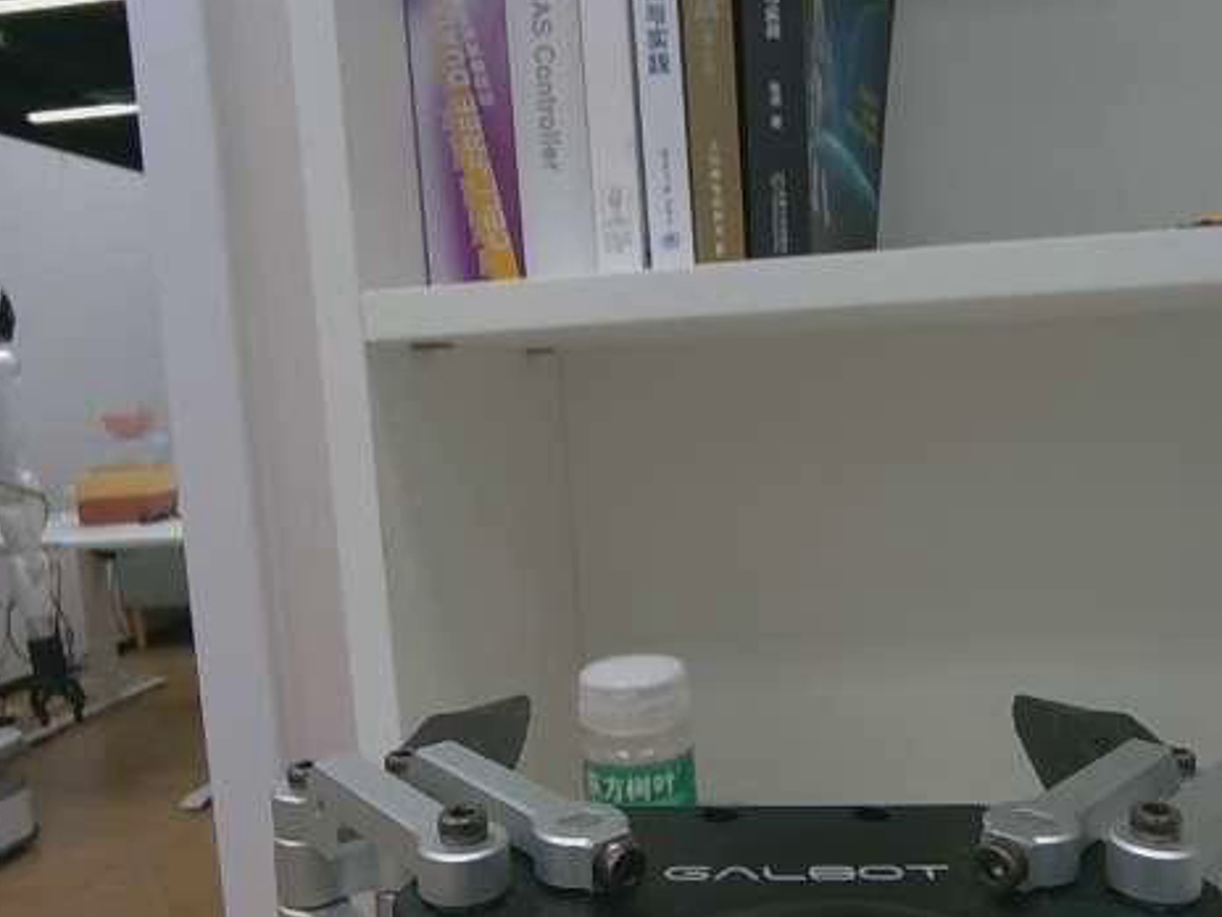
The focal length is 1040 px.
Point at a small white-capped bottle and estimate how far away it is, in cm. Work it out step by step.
Location: (630, 699)
Opposite edges: (582, 734), (690, 728)
Apparent span = sqrt((690 - 582)^2 + (734 - 728)^2) = 108 px
True span ≈ 3.9 cm
Distance = focal length * true span / apparent span = 1040 * 3.9 / 108 = 37.6 cm
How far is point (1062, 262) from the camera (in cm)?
33.9
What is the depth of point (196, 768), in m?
2.912
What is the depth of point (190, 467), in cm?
65.2
